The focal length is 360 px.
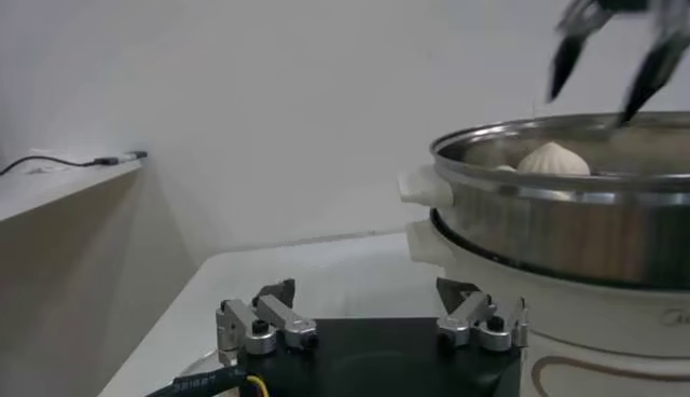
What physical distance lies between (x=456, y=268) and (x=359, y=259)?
0.316 meters

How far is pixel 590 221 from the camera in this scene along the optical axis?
21.7 cm

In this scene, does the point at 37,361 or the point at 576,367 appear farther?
the point at 37,361

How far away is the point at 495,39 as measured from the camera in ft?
1.970

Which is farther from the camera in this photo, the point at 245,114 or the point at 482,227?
the point at 245,114

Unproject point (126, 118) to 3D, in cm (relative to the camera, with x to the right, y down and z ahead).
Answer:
(-41.3, -15.6, 65.4)

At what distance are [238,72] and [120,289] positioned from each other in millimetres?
533

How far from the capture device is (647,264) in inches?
8.32

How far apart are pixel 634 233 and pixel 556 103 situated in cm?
50.8

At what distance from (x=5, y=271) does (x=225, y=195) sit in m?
0.520

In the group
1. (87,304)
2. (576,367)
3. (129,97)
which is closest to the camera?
(576,367)

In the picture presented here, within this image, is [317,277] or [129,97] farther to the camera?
[129,97]

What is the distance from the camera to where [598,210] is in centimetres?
21.3

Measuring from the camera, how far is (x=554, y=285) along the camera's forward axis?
0.240m

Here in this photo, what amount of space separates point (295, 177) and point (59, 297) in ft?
1.961

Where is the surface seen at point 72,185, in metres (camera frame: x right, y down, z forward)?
(-0.404, -0.025, 0.513)

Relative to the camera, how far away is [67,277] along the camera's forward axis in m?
0.755

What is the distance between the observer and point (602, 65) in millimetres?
611

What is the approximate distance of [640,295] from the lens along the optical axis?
0.213 meters

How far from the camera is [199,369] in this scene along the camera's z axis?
41.0 cm

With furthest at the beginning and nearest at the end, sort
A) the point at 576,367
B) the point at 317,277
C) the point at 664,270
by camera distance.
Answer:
the point at 317,277, the point at 576,367, the point at 664,270

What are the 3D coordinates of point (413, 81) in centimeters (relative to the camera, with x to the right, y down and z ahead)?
(11.5, -21.2, 62.5)

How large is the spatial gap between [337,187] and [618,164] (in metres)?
0.436
